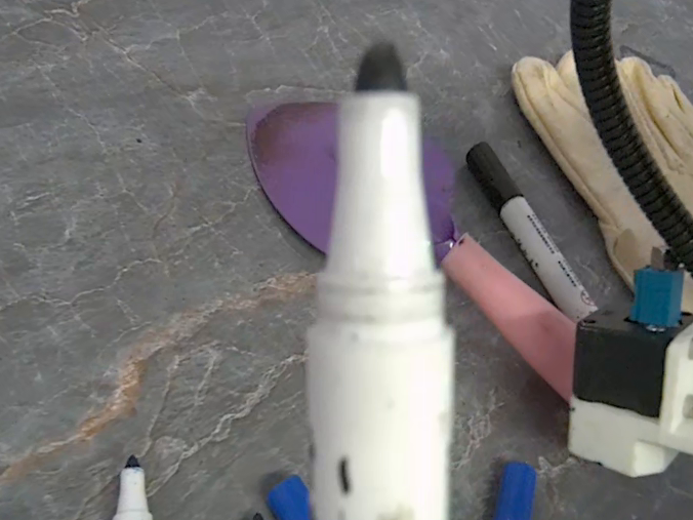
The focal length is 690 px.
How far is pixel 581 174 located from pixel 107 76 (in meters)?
0.234

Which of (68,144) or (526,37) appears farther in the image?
(526,37)

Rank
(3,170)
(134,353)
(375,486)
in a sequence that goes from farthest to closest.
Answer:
(3,170)
(134,353)
(375,486)

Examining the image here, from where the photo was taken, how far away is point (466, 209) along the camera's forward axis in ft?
1.115

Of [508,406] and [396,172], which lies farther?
[508,406]

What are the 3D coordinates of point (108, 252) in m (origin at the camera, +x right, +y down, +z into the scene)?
(-0.090, -0.001, 0.267)

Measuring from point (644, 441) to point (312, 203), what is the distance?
15.6cm

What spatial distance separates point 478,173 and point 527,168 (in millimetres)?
38

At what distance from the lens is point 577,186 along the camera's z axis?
366 millimetres

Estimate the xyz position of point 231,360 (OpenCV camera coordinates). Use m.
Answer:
(-0.042, 0.036, 0.255)

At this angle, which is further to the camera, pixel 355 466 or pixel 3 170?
pixel 3 170

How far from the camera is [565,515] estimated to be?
257mm

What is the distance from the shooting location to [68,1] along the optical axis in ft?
1.119

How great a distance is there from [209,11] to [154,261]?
150 millimetres

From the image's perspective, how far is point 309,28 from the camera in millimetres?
385

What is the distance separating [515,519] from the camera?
236 mm

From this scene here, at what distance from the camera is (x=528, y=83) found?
393mm

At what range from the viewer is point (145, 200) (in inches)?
11.28

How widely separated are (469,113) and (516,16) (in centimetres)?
10.5

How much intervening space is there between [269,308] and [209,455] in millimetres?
64

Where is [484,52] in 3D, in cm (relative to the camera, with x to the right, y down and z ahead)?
(8.0, -10.9, 42.2)

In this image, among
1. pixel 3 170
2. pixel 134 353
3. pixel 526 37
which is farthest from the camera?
pixel 526 37

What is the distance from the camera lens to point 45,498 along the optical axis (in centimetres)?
20.8
